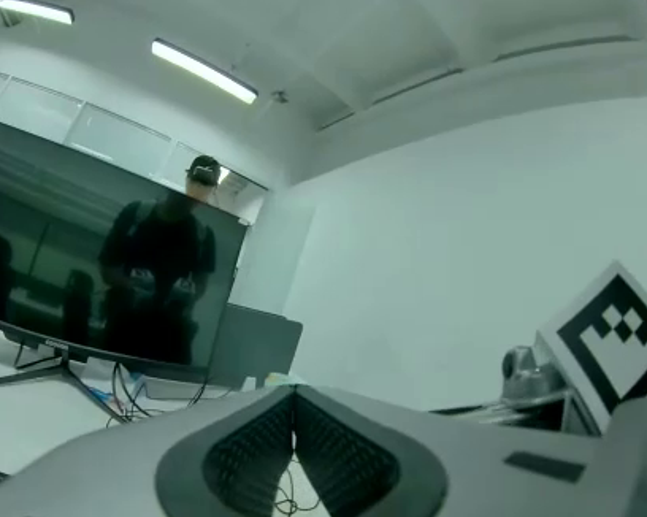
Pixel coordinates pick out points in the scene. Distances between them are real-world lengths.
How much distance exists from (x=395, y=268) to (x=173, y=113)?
2924mm

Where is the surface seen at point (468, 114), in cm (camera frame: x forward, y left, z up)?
(175.0, -125.4, 121.8)

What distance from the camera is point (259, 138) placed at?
294.5 centimetres

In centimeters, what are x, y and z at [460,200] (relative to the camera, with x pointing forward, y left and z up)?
(141.4, -86.7, 36.7)

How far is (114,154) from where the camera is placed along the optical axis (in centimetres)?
191.4

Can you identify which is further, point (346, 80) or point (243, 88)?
point (346, 80)

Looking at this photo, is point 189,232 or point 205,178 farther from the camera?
point 205,178

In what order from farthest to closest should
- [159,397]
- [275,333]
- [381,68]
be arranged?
[381,68], [275,333], [159,397]

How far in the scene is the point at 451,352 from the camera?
118.9 centimetres

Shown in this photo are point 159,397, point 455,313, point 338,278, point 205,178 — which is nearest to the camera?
point 159,397

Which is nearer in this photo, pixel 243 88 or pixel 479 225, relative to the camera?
pixel 479 225

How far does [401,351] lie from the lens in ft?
4.571

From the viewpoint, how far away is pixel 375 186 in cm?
199.9

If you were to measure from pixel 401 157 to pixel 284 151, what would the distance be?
1882 millimetres

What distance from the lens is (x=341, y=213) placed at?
2.207 metres

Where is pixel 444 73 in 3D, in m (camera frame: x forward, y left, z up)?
(1.926, -1.219, 1.796)

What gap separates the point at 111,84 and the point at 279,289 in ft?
10.204

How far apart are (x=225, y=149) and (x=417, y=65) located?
2373mm

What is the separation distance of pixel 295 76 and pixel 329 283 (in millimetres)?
1995

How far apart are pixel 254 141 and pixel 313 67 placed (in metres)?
1.189

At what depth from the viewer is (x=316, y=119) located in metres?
3.360

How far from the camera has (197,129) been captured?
2.451 m

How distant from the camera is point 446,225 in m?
1.445
